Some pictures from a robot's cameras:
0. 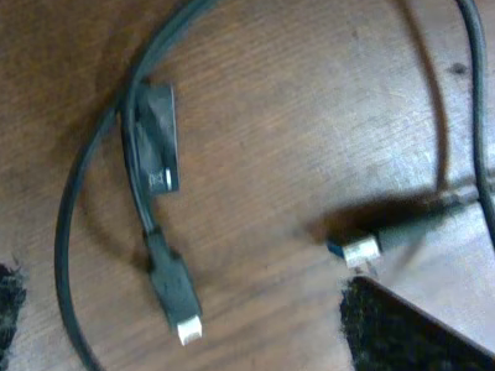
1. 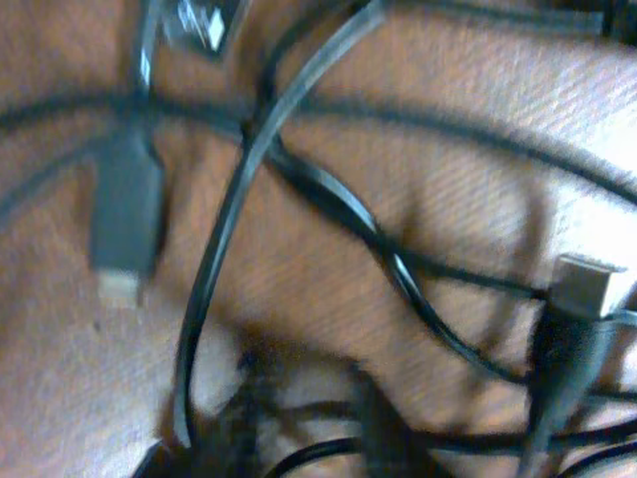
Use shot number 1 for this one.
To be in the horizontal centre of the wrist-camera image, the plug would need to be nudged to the left.
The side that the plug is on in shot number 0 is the left.
